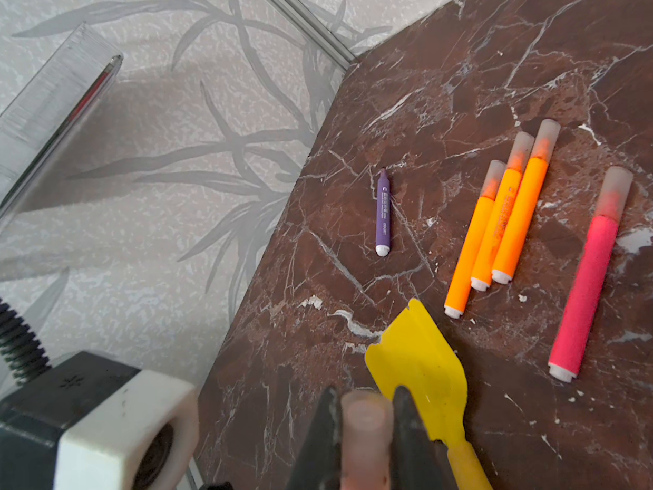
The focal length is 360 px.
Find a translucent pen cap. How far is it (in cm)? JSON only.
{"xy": [618, 179], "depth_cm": 23.4}
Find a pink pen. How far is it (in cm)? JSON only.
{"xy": [583, 300], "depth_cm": 21.7}
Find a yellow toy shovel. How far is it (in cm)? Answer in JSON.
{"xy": [414, 359], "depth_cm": 28.6}
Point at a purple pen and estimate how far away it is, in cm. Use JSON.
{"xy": [382, 237], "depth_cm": 39.0}
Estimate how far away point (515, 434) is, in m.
0.221
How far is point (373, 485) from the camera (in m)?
0.080
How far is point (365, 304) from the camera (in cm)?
37.7
